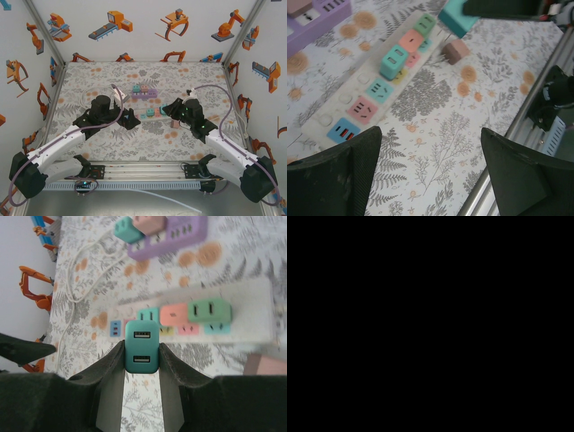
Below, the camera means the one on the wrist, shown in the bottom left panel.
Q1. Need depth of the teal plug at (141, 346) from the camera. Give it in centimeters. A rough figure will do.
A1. around 13 cm

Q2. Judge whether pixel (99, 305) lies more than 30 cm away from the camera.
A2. yes

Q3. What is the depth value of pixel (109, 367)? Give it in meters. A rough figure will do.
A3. around 0.09 m

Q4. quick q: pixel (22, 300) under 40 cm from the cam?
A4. no

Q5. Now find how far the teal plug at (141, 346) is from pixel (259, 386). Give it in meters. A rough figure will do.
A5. around 0.10 m

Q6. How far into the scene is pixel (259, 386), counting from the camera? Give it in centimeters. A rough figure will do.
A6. around 3 cm

